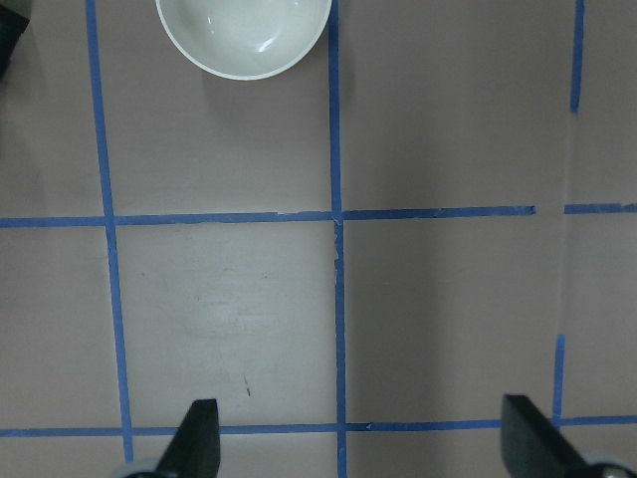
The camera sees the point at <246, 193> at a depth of 48.2 cm.
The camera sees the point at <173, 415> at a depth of 51.8 cm.
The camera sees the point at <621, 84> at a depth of 46.4 cm.
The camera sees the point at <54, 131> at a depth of 47.3 cm.
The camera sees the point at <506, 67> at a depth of 46.2 cm.
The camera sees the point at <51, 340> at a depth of 50.5 cm.
